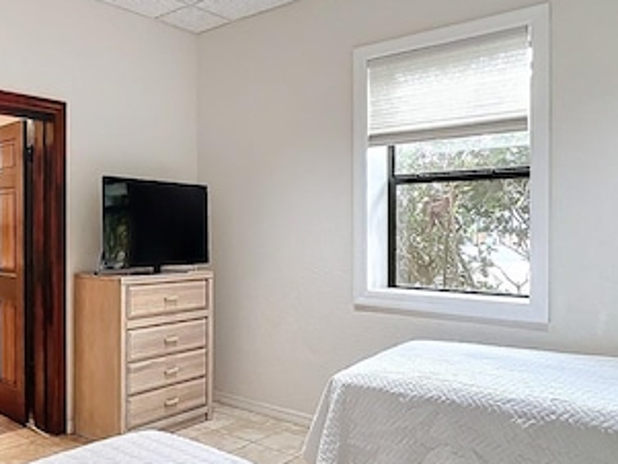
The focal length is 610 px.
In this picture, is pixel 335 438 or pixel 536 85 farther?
pixel 536 85

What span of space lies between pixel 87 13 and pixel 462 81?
7.59ft

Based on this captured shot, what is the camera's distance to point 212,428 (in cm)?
393

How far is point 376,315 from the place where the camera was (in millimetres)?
3866

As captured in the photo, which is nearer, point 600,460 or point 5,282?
point 600,460

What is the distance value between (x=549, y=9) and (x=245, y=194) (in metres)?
2.05

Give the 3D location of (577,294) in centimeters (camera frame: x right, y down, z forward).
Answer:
(126, 31, 335)

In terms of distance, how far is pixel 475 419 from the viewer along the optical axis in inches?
96.0

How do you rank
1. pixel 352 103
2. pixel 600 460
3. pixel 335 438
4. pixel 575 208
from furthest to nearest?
pixel 352 103 > pixel 575 208 > pixel 335 438 > pixel 600 460

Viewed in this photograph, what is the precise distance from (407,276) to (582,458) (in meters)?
1.81

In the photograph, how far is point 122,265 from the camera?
373cm

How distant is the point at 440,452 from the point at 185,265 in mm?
2382

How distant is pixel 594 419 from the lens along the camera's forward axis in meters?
2.27

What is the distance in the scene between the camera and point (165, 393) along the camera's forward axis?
12.3ft

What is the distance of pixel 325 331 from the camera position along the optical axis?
13.2ft

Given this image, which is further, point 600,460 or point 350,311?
point 350,311

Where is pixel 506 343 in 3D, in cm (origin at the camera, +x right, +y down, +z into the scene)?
(99, 60, 353)

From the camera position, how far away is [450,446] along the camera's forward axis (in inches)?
97.5

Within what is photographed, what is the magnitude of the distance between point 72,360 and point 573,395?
8.94 feet

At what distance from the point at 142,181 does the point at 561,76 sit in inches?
92.5

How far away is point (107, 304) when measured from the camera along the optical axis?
3.51 m

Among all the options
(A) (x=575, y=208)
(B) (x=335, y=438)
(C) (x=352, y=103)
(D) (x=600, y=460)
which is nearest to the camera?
(D) (x=600, y=460)

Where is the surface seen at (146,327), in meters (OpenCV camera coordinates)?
(-1.00, 0.59, 3.62)
